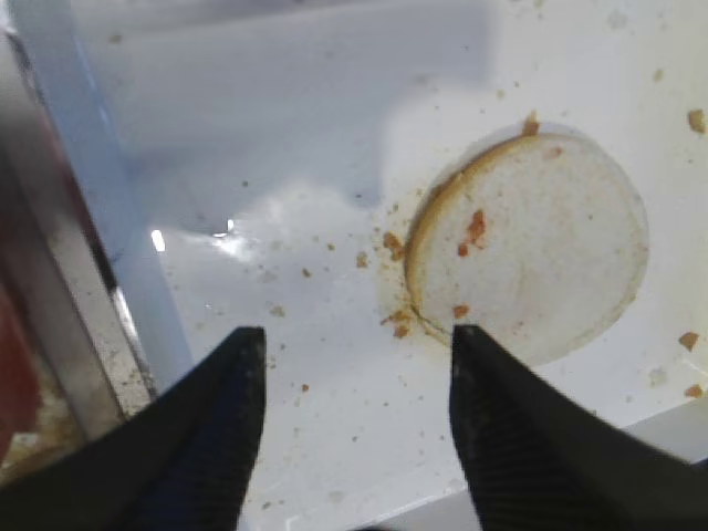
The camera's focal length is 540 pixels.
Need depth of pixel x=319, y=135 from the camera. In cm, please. 16.6 centimetres
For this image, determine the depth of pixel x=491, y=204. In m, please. 0.193 metres
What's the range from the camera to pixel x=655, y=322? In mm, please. 240 millimetres
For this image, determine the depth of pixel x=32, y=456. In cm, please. 17.7 centimetres
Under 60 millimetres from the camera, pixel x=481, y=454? no
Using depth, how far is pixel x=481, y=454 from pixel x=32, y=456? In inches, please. 6.0 inches
